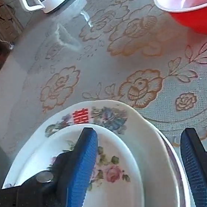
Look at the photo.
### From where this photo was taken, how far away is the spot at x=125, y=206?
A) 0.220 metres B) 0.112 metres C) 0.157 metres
C

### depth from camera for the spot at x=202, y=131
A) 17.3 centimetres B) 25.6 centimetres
A

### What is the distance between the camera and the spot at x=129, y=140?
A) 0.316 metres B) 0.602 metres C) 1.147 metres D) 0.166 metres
D

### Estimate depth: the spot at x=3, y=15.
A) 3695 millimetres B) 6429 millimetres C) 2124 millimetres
C

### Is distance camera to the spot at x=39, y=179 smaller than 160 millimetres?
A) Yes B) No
A

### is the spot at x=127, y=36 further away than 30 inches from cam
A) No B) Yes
A

